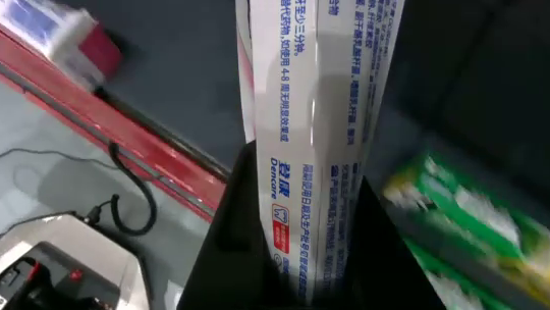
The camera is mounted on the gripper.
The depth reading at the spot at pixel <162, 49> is 11in.
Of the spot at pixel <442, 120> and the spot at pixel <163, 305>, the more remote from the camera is the spot at pixel <163, 305>.
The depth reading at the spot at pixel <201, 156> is 11in.
